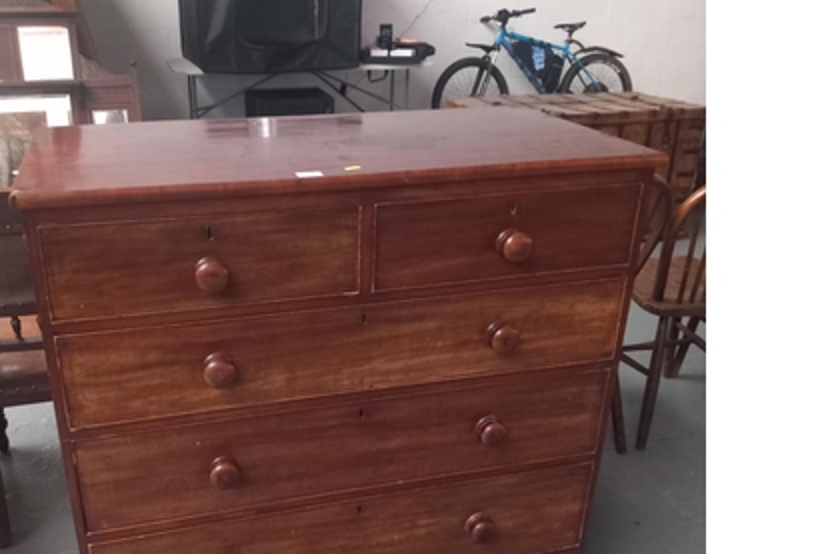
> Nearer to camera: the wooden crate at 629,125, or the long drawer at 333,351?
long drawer
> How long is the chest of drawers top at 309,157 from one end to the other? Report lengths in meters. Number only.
1.10
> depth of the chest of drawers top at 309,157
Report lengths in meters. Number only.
1.93
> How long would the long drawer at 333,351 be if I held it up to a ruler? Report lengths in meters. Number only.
0.98
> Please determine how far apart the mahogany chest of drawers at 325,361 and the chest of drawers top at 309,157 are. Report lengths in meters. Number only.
0.36
